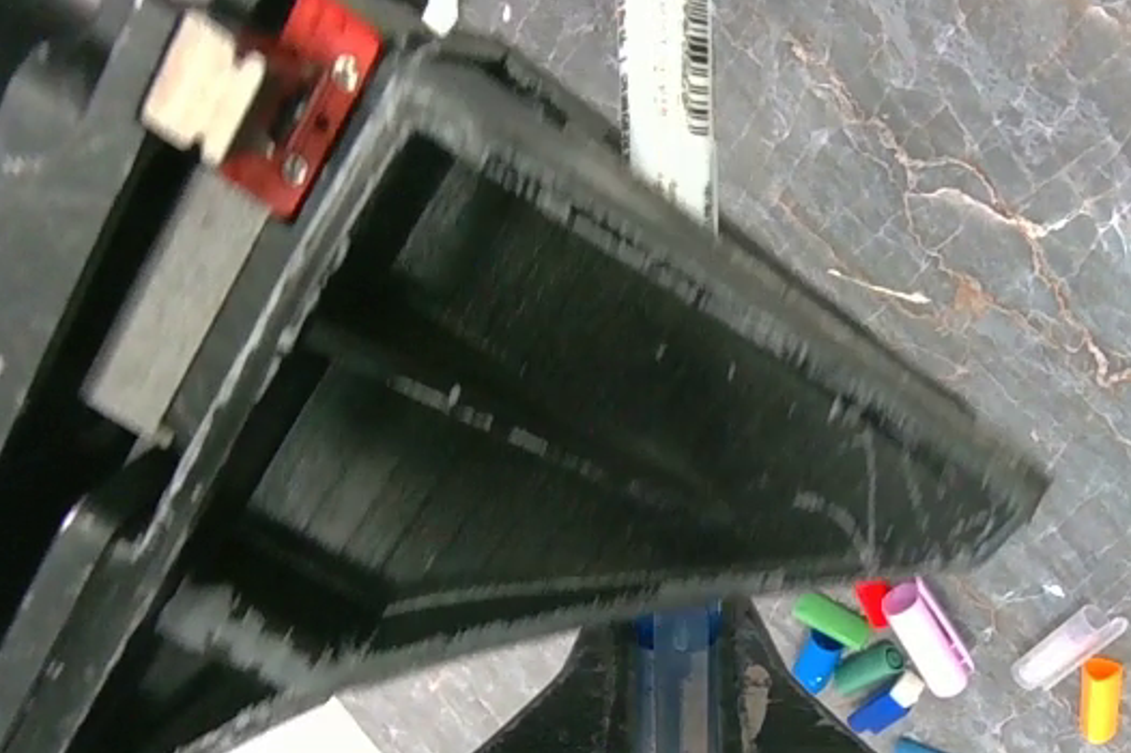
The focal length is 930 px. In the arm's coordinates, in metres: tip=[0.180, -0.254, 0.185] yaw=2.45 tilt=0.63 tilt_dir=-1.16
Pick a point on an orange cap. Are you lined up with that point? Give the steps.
Orange cap: at (1099, 695)
Going straight down, the gripper lands at: (1009, 267)
Gap right in the picture ≈ 0.059 m
Gap up in the picture ≈ -0.139 m
Picture right, in the arm's axes = (cos(yaw), sin(yaw)) = (cos(2.45), sin(2.45)) = (-0.770, 0.638)
Picture up, in the arm's axes = (-sin(yaw), cos(yaw)) = (-0.638, -0.770)
Move = gap right × picture right + gap up × picture up = 0.059 × (-0.770, 0.638) + (-0.139) × (-0.638, -0.770) = (0.043, 0.145) m
Target = tip + move = (0.180, -0.254) + (0.043, 0.145) = (0.223, -0.109) m
Length of the move = √(0.043² + 0.145²) = 0.151 m
Lined up (within 0.02 m)? 0.151 ≥ 0.02, so no
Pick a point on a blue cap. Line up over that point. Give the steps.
Blue cap: at (822, 657)
Going straight down, the gripper lands at: (1009, 267)
Gap right in the picture ≈ -0.041 m
Gap up in the picture ≈ -0.168 m
Picture right, in the arm's axes = (cos(yaw), sin(yaw)) = (cos(2.45), sin(2.45)) = (-0.770, 0.638)
Picture up, in the arm's axes = (-sin(yaw), cos(yaw)) = (-0.638, -0.770)
Move = gap right × picture right + gap up × picture up = -0.041 × (-0.770, 0.638) + (-0.168) × (-0.638, -0.770) = (0.139, 0.103) m
Target = tip + move = (0.180, -0.254) + (0.139, 0.103) = (0.319, -0.151) m
Length of the move = √(0.139² + 0.103²) = 0.173 m
Already lined up (within 0.02 m)? 0.173 ≥ 0.02, so no
